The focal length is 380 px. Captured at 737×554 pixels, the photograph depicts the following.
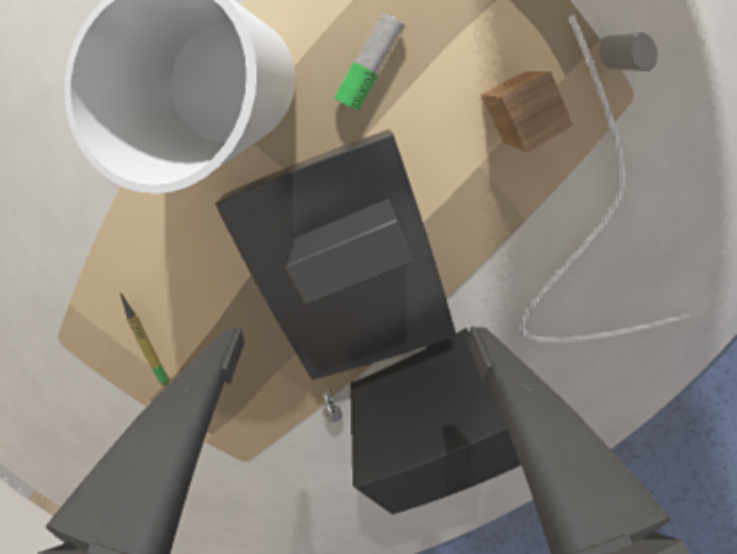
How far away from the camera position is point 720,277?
0.262 m

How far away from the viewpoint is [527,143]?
16.7 centimetres

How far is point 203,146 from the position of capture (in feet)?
0.550

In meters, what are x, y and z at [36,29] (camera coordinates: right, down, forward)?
(-0.212, -0.150, 0.138)

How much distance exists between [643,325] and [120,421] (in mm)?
483

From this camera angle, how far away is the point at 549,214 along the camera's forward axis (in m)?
0.221

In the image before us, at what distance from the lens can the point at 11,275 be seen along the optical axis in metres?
0.218

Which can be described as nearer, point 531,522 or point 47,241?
point 47,241

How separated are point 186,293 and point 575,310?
27.7 centimetres

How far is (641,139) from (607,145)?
3.2 cm

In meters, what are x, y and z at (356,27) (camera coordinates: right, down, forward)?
(-0.005, -0.125, 0.163)

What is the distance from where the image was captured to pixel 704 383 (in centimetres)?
38.7

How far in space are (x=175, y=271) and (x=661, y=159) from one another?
0.340 m

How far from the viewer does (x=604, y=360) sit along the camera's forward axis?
28.9cm

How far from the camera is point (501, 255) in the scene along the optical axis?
232 mm

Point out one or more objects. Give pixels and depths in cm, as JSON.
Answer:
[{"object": "mug", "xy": [173, 73], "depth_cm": 16.3}, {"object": "battery", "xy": [369, 61], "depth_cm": 16.0}, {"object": "block", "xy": [348, 252], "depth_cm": 16.5}, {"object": "box", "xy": [364, 309], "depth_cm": 21.8}, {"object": "bolt", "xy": [332, 408], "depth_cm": 27.2}, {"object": "pen", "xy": [145, 344], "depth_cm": 24.0}]
